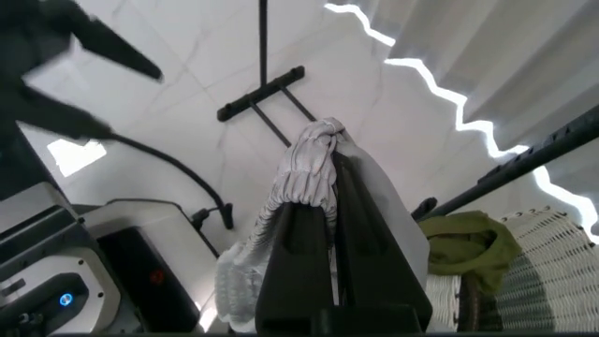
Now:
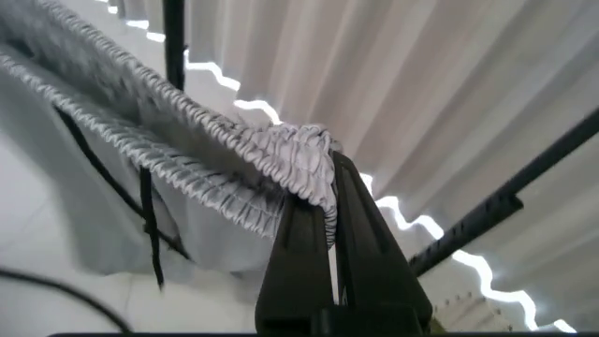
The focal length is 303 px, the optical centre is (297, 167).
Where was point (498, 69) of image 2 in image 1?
out of view
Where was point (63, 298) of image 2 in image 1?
[174, 170]
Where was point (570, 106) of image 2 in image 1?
out of view
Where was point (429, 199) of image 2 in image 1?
[535, 125]
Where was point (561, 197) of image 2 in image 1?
out of view
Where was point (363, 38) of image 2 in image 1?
out of view
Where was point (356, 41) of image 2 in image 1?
out of view
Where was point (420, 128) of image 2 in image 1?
[545, 35]
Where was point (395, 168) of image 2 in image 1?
[500, 85]
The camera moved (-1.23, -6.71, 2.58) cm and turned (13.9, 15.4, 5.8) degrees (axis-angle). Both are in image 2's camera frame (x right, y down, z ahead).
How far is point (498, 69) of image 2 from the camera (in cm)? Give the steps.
In image 1: out of view, so can't triangulate
Depth: about 88.1 cm
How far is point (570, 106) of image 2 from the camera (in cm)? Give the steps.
In image 1: out of view, so can't triangulate
Depth: about 83.1 cm
